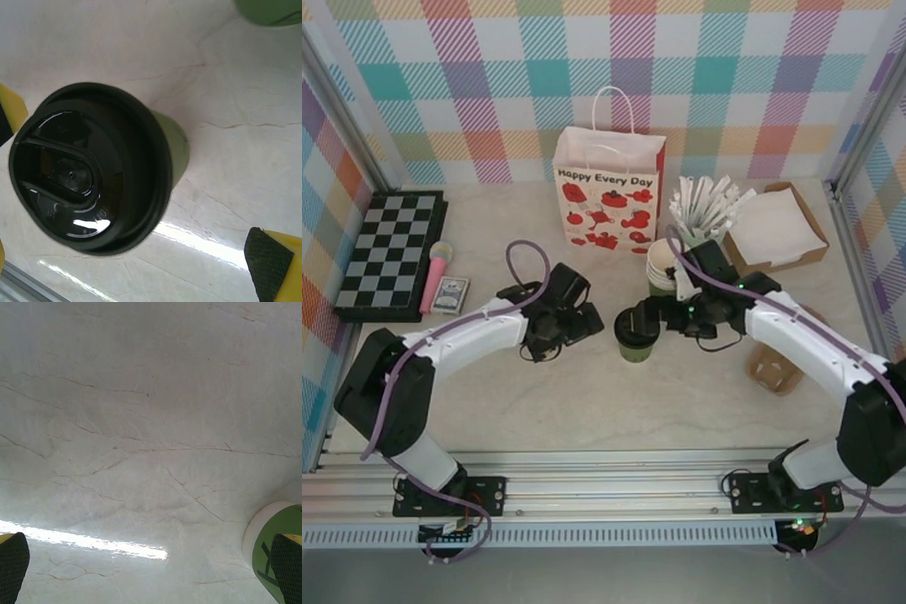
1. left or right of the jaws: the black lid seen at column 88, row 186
Left
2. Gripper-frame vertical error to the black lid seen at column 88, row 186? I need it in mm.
8 mm up
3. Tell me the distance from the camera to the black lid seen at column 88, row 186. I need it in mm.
114 mm
